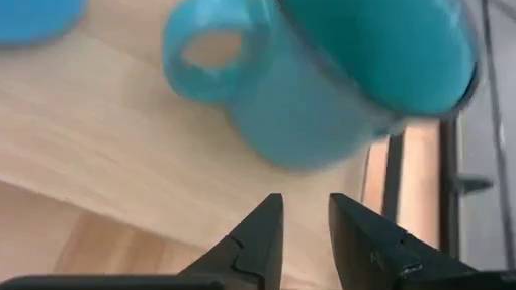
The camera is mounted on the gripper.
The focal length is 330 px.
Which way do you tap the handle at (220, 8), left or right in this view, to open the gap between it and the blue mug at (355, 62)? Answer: left
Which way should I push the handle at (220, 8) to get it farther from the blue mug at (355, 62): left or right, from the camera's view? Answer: left
